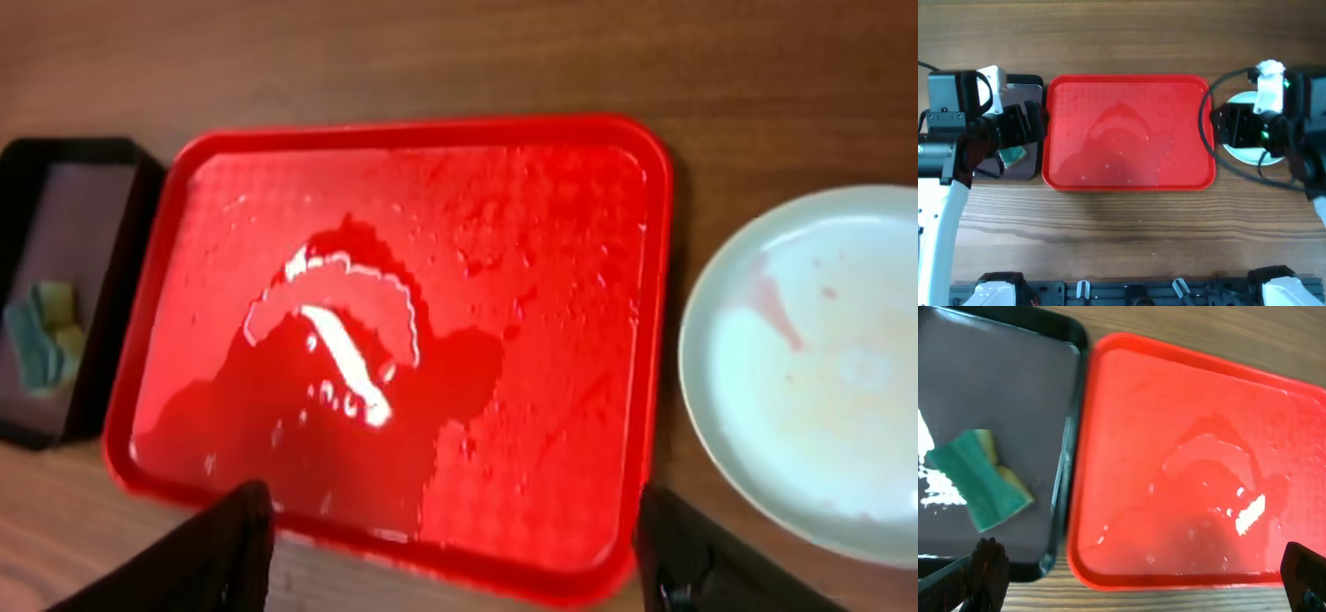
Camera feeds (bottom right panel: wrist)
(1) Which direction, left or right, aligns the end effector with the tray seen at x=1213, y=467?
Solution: right
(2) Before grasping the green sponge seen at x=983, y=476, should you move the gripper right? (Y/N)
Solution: N
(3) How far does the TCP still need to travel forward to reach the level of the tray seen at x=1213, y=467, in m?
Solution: roughly 0.257 m
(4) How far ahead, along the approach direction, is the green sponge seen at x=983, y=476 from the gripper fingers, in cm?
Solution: roughly 15.4 cm
